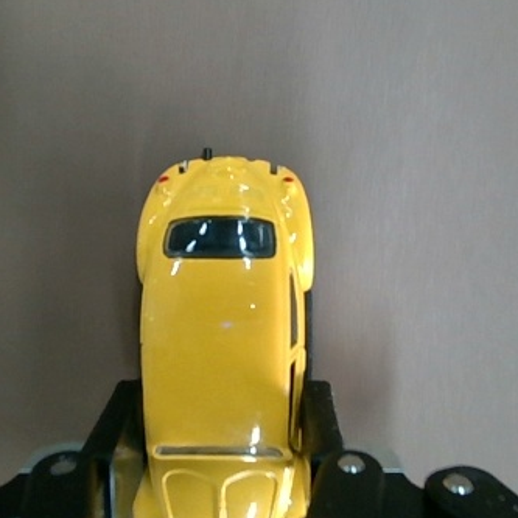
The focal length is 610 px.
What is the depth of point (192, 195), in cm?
14.4
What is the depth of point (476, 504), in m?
0.102
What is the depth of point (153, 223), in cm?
14.6
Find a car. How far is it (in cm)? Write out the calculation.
Pixel: (226, 234)
Edges: (140, 351), (305, 352)
Size in the image = √((305 − 140)² + (352 − 351)²) = 165 px
True size ≈ 3.9 cm
Depth = focal length × true size / size in the image = 610 × 3.9 / 165 = 14.4 cm
